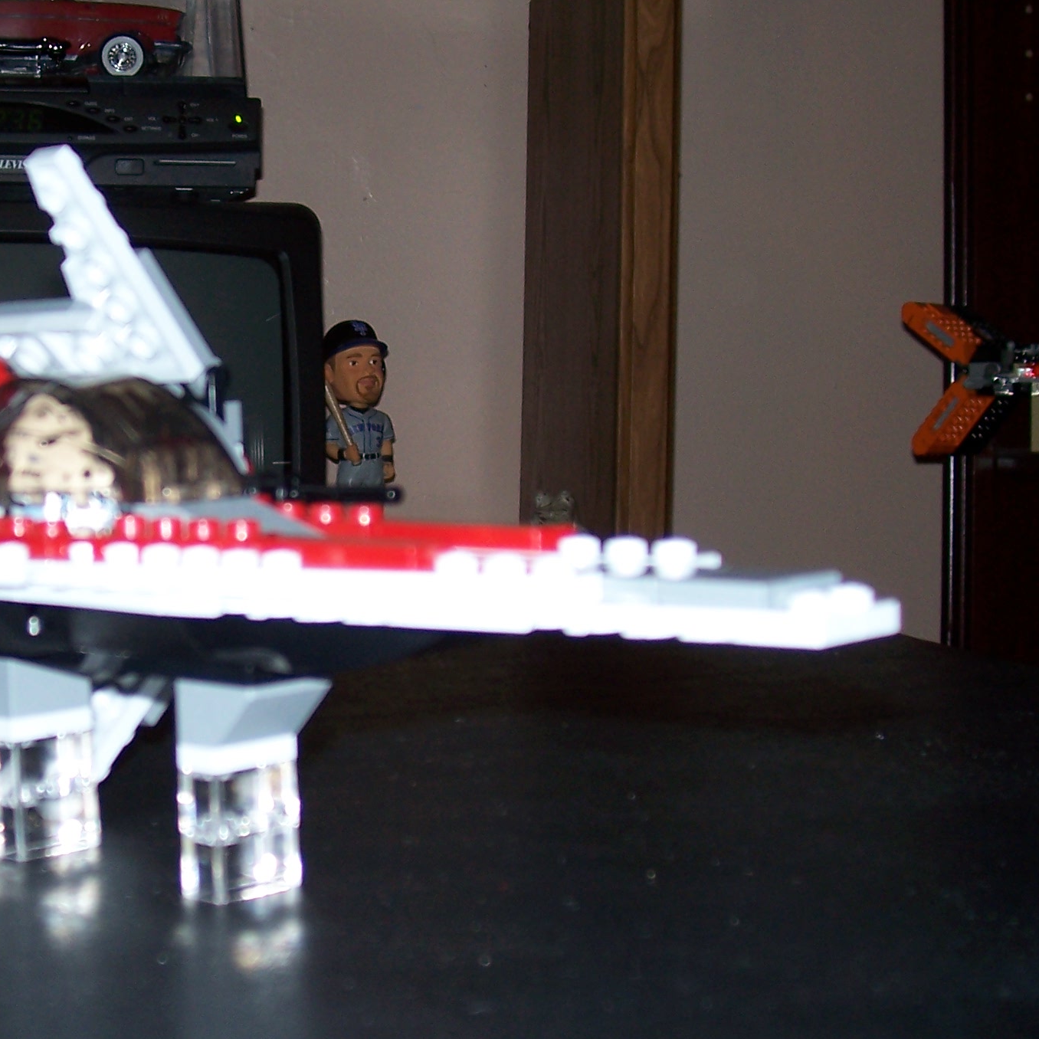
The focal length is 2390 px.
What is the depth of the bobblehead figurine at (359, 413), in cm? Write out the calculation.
Endpoints: (355, 319), (361, 487)
Real span ≈ 12.0 cm
Apparent span = √((361 - 355)² + (487 - 319)²) = 168 px
Distance from the camera = focal length × real span / apparent span = 2390 × 12.0 / 168 = 170.7 cm
